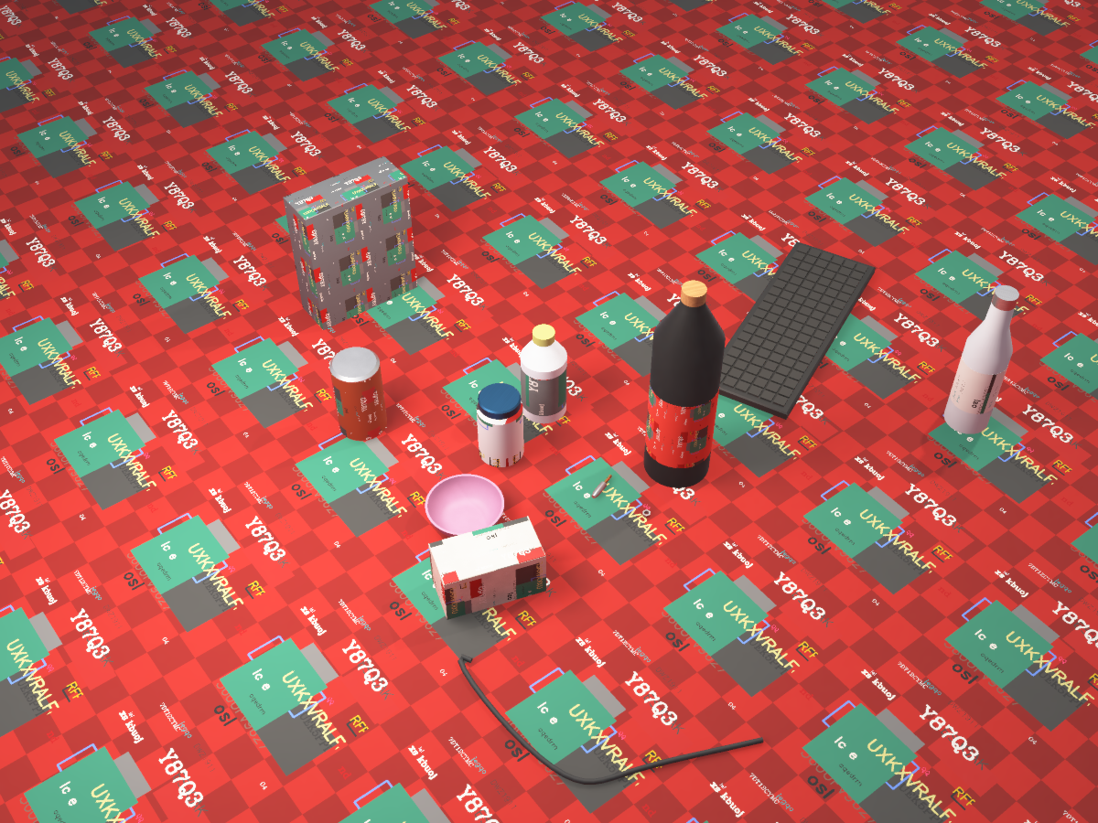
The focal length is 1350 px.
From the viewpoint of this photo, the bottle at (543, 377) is 1.80 m away.
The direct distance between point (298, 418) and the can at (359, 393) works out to 0.14 m.
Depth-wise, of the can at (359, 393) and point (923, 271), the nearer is the can at (359, 393).
